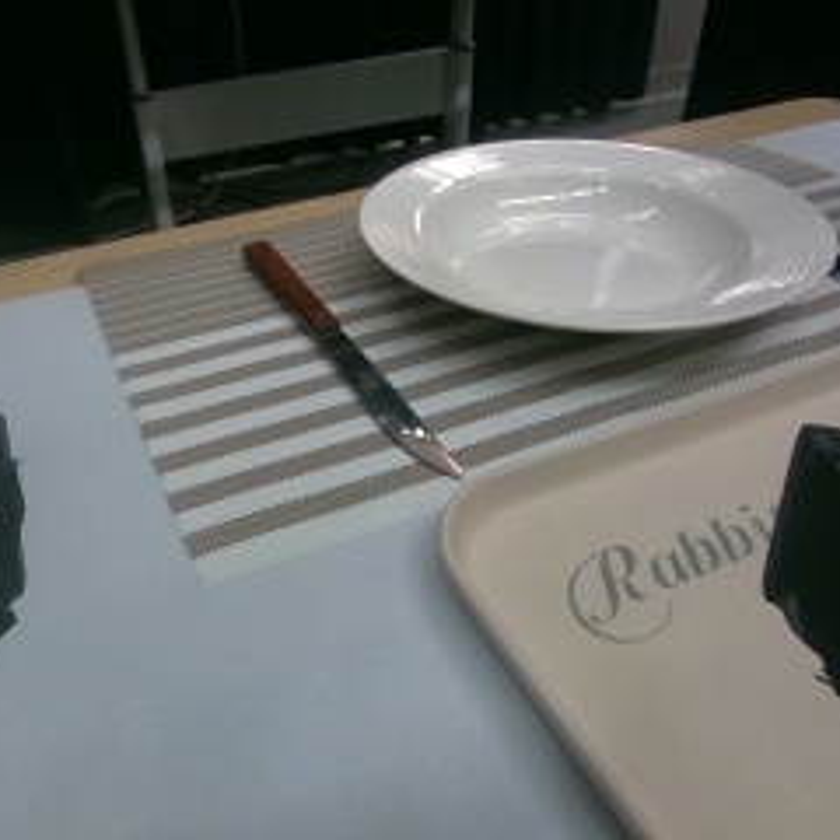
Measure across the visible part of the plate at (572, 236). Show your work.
Actual size ≈ 20.7 cm
Edges: (365, 236), (834, 236)
Size in the image = 834 - 365 = 469 px
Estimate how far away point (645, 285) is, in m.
0.363
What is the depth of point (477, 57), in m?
2.301
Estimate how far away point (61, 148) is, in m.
1.558
